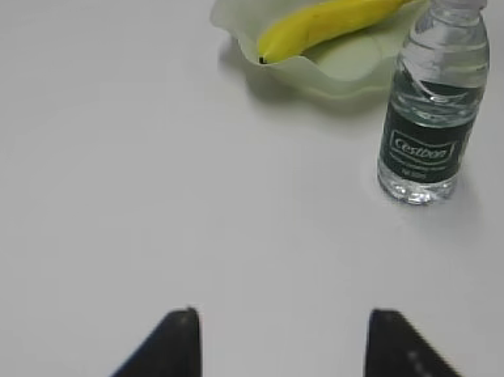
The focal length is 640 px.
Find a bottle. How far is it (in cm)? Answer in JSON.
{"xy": [440, 76], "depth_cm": 38.7}
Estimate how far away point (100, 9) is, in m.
0.649
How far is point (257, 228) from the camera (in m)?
0.452
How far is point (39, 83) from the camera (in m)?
0.568
